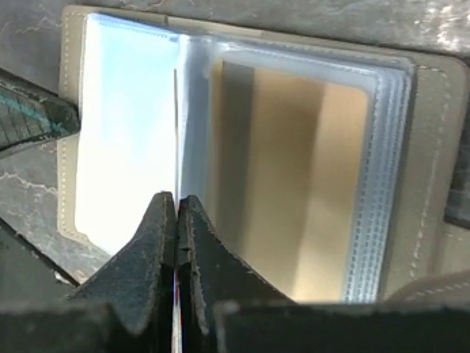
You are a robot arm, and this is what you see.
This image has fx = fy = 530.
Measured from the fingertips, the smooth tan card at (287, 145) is 37 millimeters away.
